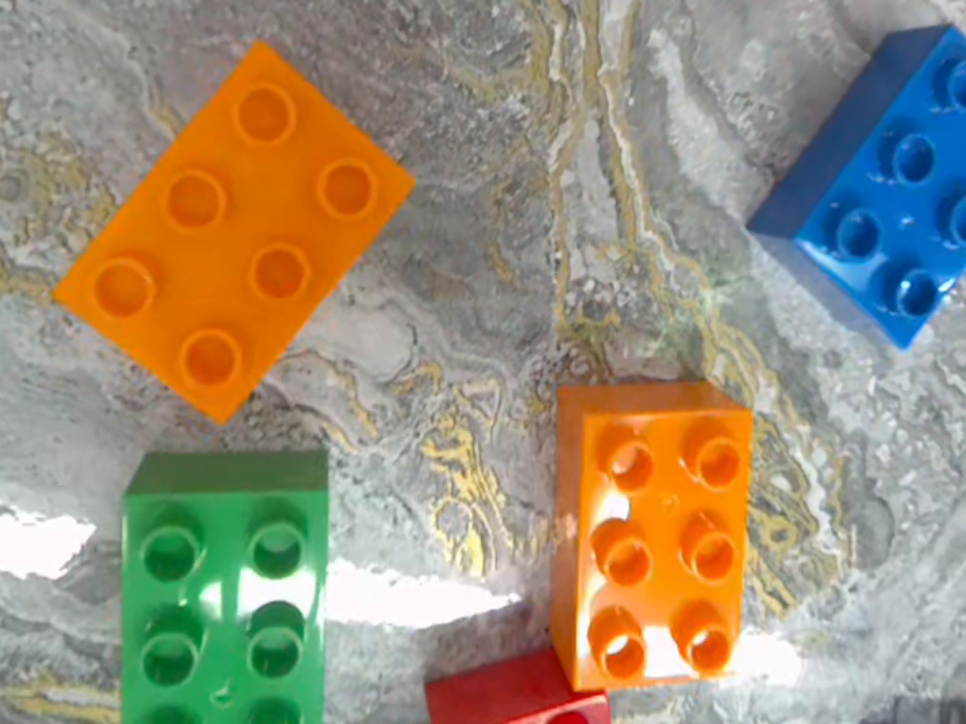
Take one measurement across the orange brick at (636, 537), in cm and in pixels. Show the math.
Physical size ≈ 3.3 cm
Edge pixels: (559, 535), (747, 541)
Size in pixels = √((747 - 559)² + (541 - 535)²) = 188 px
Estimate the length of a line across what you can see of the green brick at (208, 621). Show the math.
Physical size ≈ 3.1 cm
Edge pixels: (121, 621), (320, 621)
Size in pixels = 320 - 121 = 199 px
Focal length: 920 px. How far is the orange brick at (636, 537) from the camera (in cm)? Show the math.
Depth = focal length · physical size / size in pixels = 920 · 3.3 / 188 = 16.1 cm
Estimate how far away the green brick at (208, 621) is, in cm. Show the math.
Depth = focal length · physical size / size in pixels = 920 · 3.1 / 199 = 14.3 cm
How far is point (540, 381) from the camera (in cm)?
17.6
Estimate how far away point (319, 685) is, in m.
0.15
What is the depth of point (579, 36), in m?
0.17
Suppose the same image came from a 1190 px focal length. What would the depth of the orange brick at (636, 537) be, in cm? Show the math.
Depth = focal length · physical size / size in pixels = 1190 · 3.3 / 188 = 20.9 cm
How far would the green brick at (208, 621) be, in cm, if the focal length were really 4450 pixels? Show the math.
Depth = focal length · physical size / size in pixels = 4450 · 3.1 / 199 = 69.3 cm
